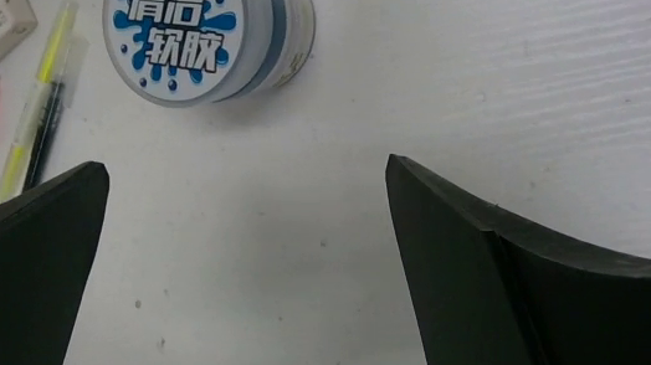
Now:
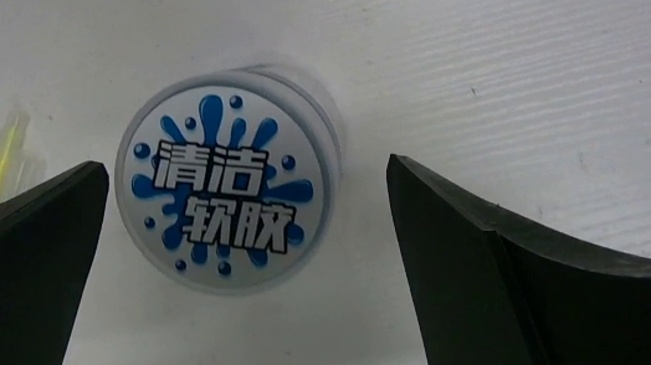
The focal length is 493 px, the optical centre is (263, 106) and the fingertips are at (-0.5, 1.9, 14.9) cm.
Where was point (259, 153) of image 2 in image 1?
out of view
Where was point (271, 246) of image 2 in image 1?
[205, 66]
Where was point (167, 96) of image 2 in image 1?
out of view
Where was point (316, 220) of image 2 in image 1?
[237, 44]
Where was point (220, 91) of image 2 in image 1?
out of view
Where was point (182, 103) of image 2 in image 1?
out of view
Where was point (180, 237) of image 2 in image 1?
[144, 60]
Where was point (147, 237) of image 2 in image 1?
[122, 61]
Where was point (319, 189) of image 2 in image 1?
[241, 18]
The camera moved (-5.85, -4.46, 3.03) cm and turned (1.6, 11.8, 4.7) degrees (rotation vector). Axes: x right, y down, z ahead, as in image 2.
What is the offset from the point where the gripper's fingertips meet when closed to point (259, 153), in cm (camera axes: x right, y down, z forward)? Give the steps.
Match in image 1: out of view, so can't triangulate
Depth ≈ 13.3 cm
Right of the camera = (x − centre x) × depth ÷ focal length = (259 − 263) × 13.3 ÷ 493 = -0.1 cm
Down from the camera = (y − centre y) × depth ÷ focal length = (153 − 106) × 13.3 ÷ 493 = 1.3 cm
From the fingertips = (right, down, depth) − fingertips = (-0.1, 1.3, 13.3) − (-0.5, 1.9, 14.9) = (0.4, -0.6, -1.6) cm
Would closing now pinch that exact spot? maybe
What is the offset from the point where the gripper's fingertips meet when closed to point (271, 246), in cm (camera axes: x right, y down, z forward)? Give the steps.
Match in image 1: (205, 66)
Lens distortion: small
Corrected for the turn = (205, 66) rotated by (-1.6, -11.8, -4.7) degrees = (96, 88)
Parallax in x = 96 − 271 = -175 px
Pixels from centre = 96 − 263 = -167 px
Depth = (focal length × move right − pixels from centre × move ahead) ÷ parallax = (493 × (-5.85) − (-167) × 3.03) ÷ (-175) = (-2884.05 − (-506.01)) ÷ (-175) = -2378.04 ÷ (-175) = 13.6 cm
Right of the camera = (x − centre x) × depth ÷ focal length = (271 − 263) × 13.6 ÷ 493 = 0.2 cm
Down from the camera = (y − centre y) × depth ÷ focal length = (246 − 106) × 13.6 ÷ 493 = 3.9 cm
From the fingertips = (right, down, depth) − fingertips = (0.2, 3.9, 13.6) − (-0.5, 1.9, 14.9) = (0.7, 2.0, -1.3) cm
Would closing now pinch that exact spot? yes
